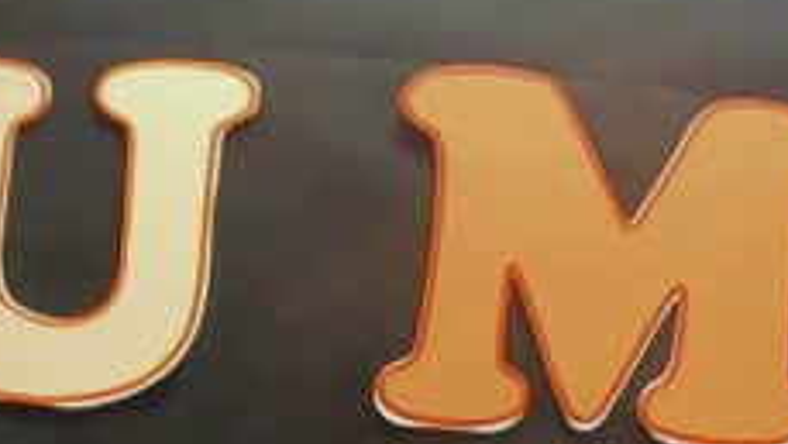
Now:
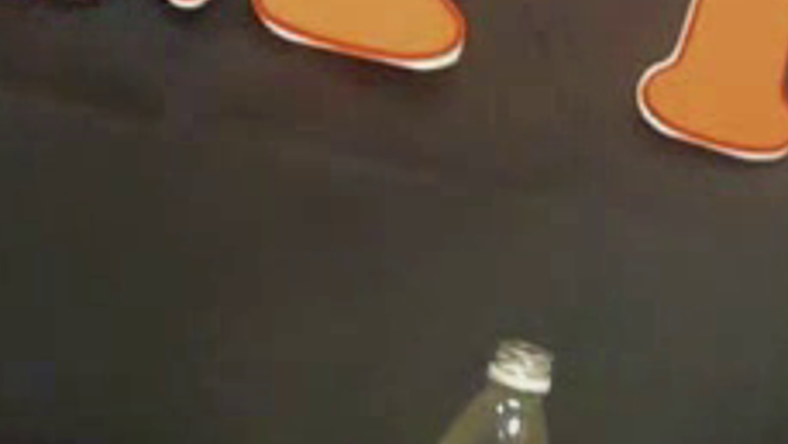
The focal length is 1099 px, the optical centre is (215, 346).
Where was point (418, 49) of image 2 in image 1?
[779, 435]
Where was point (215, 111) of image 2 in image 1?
out of view
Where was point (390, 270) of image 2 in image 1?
out of view
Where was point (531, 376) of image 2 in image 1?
out of view
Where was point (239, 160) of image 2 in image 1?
out of view
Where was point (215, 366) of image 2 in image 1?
out of view
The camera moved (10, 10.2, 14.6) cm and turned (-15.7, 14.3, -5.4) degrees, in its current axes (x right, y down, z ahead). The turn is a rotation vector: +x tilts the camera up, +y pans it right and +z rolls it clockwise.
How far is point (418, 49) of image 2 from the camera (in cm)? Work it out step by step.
In image 1: (779, 435)
Lens distortion: too large to triangulate
Estimated depth ≈ 71.6 cm
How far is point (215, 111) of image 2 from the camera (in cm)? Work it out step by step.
In image 1: out of view, so can't triangulate
Estimated depth ≈ 70.2 cm
